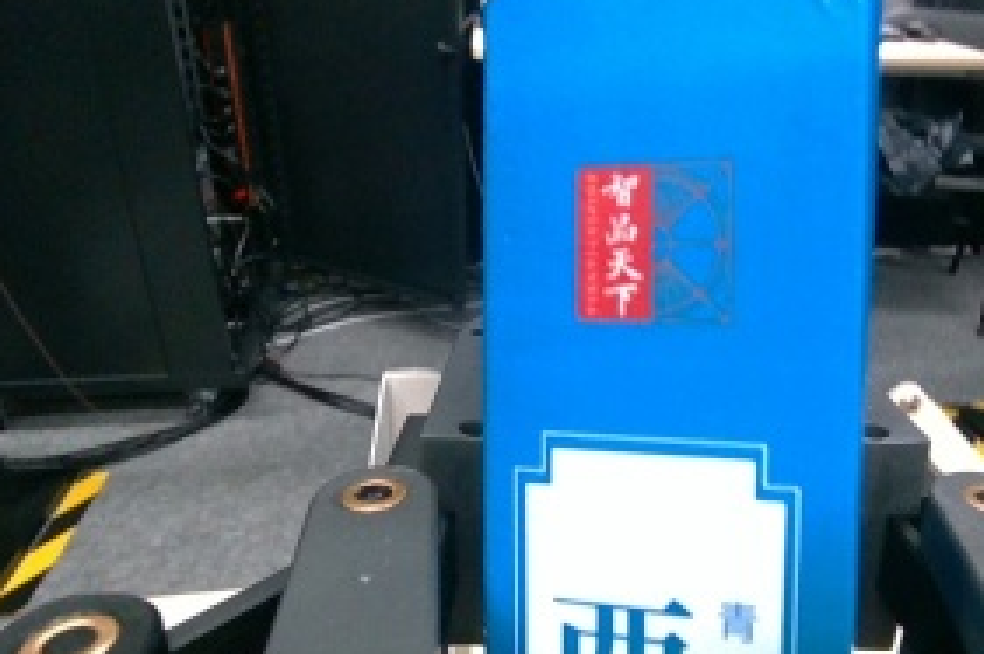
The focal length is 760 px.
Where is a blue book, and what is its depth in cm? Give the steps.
Pixel: (684, 68)
Opposite edges: (488, 353), (863, 353)
Apparent size = 863 − 488 = 375 px
Physical size ≈ 3.4 cm
Distance = focal length × physical size ÷ apparent size = 760 × 3.4 ÷ 375 = 6.9 cm
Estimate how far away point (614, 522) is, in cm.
7.1
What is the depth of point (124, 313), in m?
1.418
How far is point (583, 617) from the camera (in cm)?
7.2
